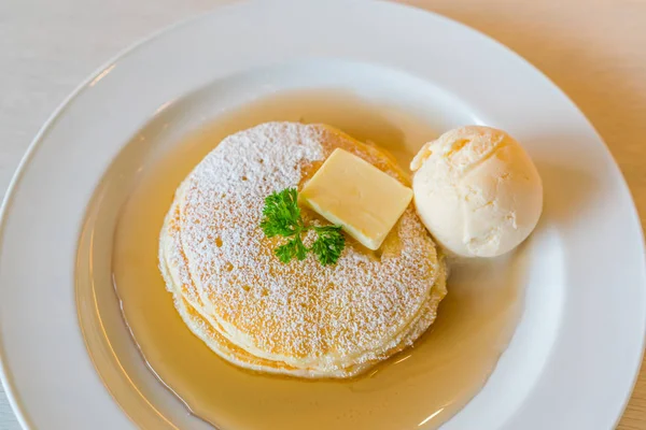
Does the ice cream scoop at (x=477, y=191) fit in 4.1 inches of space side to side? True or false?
True
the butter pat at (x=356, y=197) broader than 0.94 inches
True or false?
True
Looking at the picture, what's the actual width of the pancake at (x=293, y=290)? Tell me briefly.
The width across the pancake at (x=293, y=290) works out to 4.4 inches.
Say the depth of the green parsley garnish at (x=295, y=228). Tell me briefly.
The green parsley garnish at (x=295, y=228) lies at roughly 11.1 inches from the camera.
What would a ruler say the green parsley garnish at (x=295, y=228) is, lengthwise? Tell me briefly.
Lengthwise, the green parsley garnish at (x=295, y=228) comes in at around 1.4 inches.
